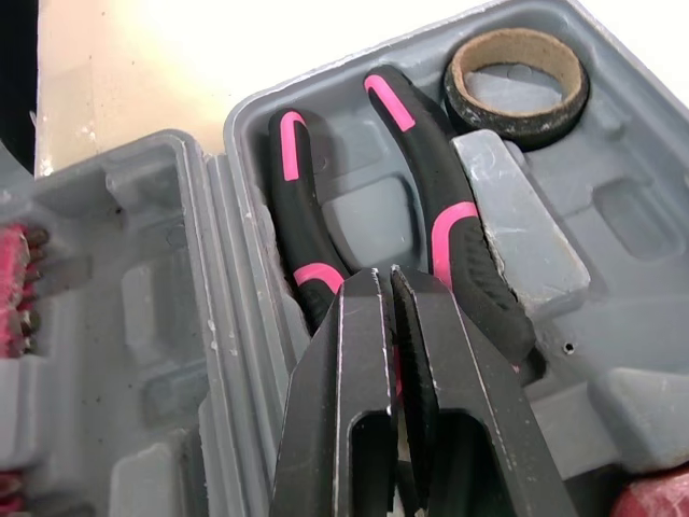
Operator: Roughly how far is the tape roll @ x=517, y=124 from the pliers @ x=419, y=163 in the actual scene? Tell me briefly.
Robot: It comes to 1.2 in.
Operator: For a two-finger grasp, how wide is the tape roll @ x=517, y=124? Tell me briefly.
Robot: Around 1.6 in, I'd say.
